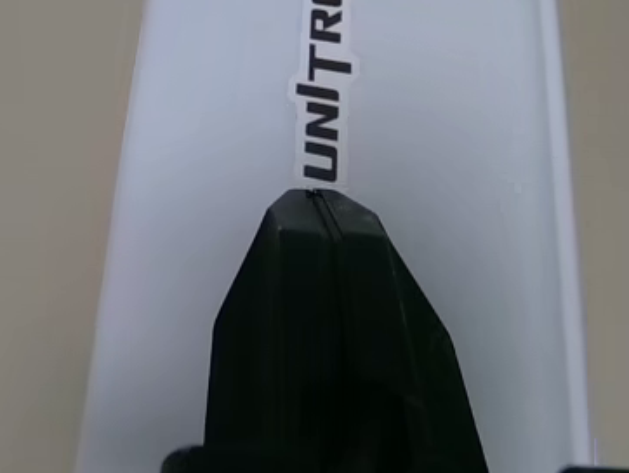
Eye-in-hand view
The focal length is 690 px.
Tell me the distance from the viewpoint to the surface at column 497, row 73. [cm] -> Approx. 14.3 cm
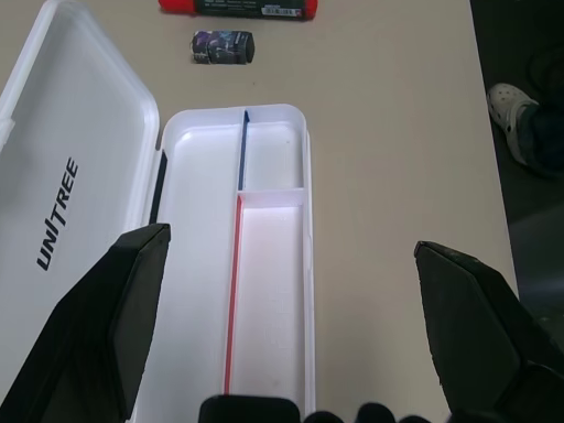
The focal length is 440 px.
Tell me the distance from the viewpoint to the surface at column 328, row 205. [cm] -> Approx. 23.9 cm
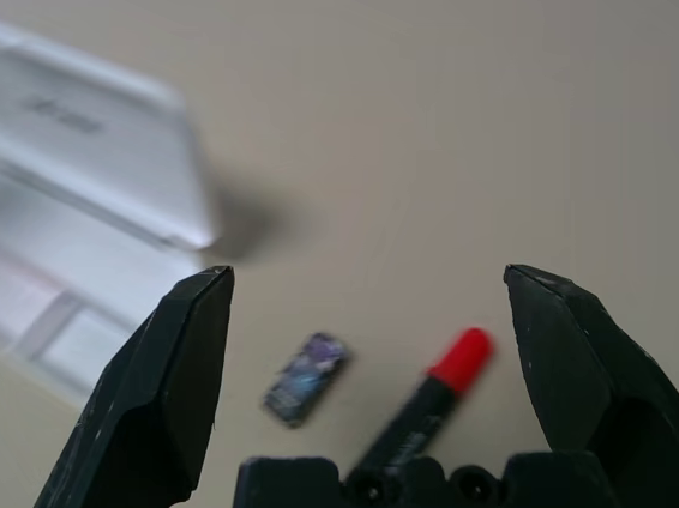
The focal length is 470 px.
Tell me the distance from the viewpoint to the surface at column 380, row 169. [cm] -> Approx. 27.7 cm
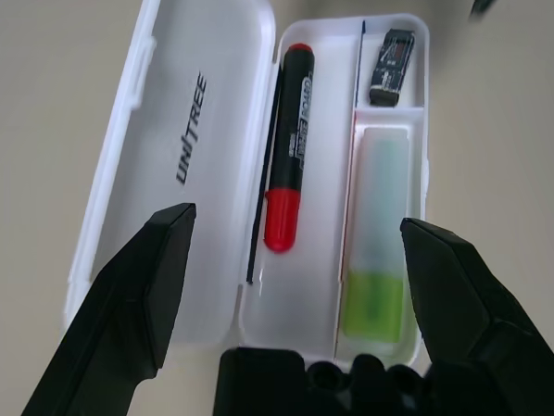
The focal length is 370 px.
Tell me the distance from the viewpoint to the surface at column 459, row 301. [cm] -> Approx. 8.7 cm
